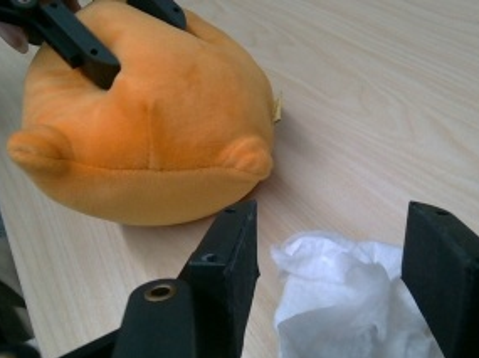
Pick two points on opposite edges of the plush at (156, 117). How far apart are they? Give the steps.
Physical span ≈ 12.2 cm
Opposite edges: (24, 81), (273, 149)
Apparent span = sqrt((273 - 24)^2 + (149 - 81)^2) = 258 px
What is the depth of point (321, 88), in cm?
27.3
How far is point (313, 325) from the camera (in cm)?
12.6
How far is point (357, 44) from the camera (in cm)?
30.2
